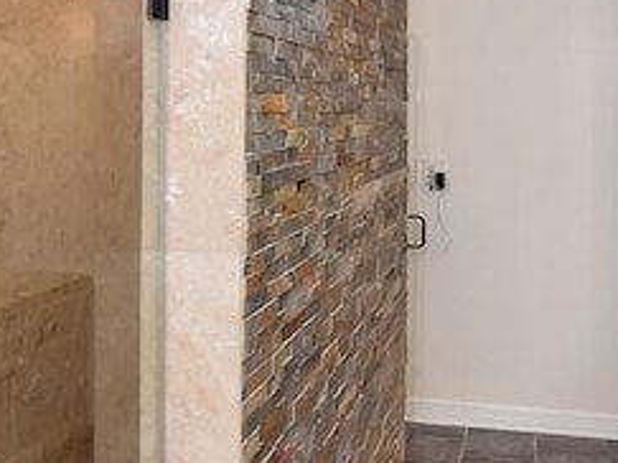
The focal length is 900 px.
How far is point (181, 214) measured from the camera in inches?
63.8

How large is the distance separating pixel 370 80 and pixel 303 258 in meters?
0.87

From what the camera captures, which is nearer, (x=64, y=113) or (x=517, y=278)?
(x=64, y=113)

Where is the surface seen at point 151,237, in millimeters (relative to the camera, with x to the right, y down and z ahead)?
(-277, 13, 1635)

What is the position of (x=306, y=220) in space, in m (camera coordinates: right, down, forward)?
(0.00, -0.02, 1.99)

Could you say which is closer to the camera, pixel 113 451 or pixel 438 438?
pixel 113 451

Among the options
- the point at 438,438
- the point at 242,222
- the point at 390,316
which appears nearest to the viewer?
the point at 242,222

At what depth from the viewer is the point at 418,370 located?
4.70m

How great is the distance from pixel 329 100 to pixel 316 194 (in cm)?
25

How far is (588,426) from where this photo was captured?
4.43m

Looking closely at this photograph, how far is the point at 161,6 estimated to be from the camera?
1.60 m

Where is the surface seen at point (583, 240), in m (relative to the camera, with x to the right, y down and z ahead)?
(1.39, 0.05, 4.42)

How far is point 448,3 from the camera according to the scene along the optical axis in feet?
14.9

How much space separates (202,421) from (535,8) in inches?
135

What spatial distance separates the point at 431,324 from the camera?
183 inches

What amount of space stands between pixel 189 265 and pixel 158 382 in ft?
0.72

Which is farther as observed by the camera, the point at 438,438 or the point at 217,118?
the point at 438,438

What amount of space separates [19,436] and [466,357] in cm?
323

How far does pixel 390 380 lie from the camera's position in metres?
3.12

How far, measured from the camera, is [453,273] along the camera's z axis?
15.1 ft

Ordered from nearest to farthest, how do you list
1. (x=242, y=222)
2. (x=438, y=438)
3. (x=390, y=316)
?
(x=242, y=222)
(x=390, y=316)
(x=438, y=438)

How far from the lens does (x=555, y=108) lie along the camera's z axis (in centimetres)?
442

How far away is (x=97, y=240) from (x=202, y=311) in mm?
220
